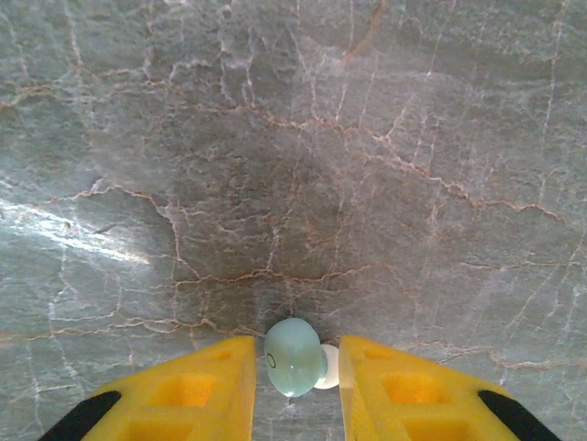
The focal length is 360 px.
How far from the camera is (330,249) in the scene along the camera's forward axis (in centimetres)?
9.6

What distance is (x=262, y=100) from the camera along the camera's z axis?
0.258 feet

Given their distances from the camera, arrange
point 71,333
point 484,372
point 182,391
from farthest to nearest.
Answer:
1. point 484,372
2. point 71,333
3. point 182,391

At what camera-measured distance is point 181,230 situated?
87mm

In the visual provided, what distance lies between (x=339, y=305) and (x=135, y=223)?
59mm

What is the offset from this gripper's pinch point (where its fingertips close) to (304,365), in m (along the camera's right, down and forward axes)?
(0.002, 0.004, 0.001)

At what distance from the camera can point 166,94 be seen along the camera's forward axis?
0.07 metres

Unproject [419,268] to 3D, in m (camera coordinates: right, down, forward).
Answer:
(0.035, 0.015, 0.103)

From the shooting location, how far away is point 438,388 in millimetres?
67

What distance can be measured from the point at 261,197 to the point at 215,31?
37 millimetres

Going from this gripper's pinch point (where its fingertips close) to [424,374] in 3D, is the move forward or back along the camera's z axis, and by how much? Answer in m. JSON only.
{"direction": "back", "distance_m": 0.024}

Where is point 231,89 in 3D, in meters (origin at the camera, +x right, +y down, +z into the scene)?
(-0.014, -0.027, 0.077)

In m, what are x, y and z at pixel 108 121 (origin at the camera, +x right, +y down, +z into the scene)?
(-0.040, -0.020, 0.075)

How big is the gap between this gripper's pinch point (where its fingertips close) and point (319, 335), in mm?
14

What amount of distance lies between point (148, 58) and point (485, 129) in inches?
3.18

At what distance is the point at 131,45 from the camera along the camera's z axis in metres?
0.07

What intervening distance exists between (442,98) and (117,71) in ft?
0.24

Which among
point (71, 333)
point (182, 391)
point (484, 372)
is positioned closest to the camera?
point (182, 391)

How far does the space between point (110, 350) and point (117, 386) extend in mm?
35

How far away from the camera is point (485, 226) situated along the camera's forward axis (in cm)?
10.2

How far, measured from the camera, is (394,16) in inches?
3.03

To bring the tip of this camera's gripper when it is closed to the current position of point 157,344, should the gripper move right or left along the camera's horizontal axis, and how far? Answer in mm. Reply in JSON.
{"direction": "left", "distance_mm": 39}

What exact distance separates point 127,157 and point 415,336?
3.80 inches

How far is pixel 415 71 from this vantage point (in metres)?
0.08

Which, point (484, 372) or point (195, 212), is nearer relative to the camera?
point (195, 212)

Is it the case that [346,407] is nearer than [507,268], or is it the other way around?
[346,407]

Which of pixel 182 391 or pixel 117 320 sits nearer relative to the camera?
pixel 182 391
